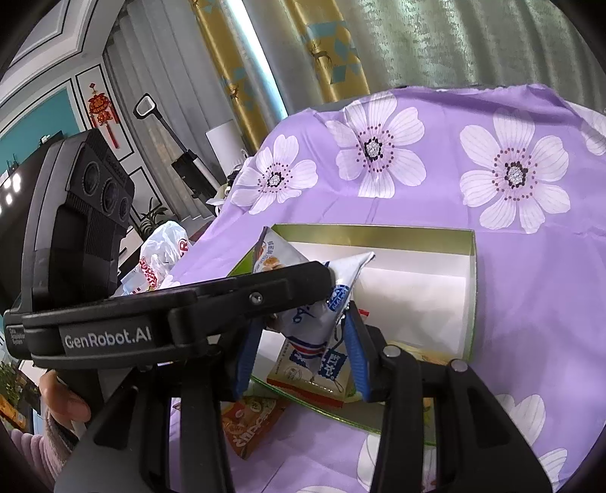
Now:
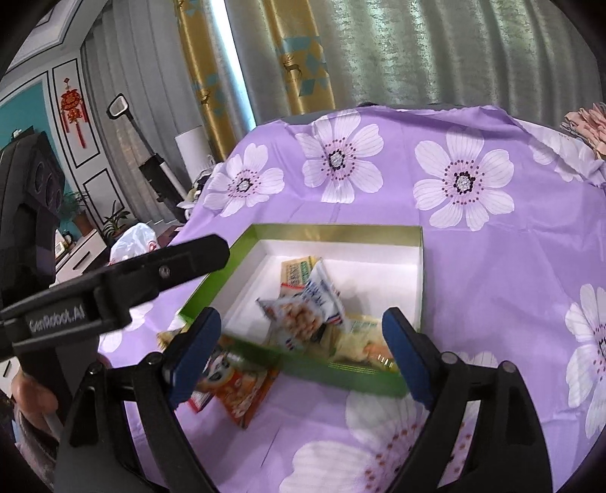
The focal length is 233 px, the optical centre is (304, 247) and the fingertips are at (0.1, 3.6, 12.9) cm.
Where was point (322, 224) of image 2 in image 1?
[357, 225]
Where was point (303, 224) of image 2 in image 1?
[335, 225]
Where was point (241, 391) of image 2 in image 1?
[242, 422]
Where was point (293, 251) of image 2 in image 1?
[323, 256]
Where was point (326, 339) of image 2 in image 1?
[343, 377]
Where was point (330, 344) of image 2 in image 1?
[347, 384]
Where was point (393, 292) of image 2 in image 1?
[432, 308]
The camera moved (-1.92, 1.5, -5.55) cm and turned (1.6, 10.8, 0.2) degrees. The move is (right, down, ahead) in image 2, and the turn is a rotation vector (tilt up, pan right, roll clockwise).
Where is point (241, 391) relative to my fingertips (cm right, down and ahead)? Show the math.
Same point in image 1: (242, 422)
Lens distortion: too large to triangulate
Estimated depth ~ 19.8 cm
Right of the camera ~ -6.4 cm
Down from the camera ~ 14.6 cm
Offset = (right, down, depth) - fingertips = (-6.4, 14.6, 19.8) - (0.1, 3.6, 12.9) = (-6.5, 11.0, 6.9) cm
Between the fingers? no
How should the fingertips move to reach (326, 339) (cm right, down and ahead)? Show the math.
Same point in image 1: (343, 377)
Lens distortion: too large to triangulate
Estimated depth ~ 22.1 cm
Right of the camera ~ 2.3 cm
Down from the camera ~ 9.2 cm
Offset = (right, down, depth) - fingertips = (2.3, 9.2, 22.1) - (0.1, 3.6, 12.9) = (2.2, 5.6, 9.2) cm
Between the fingers? no
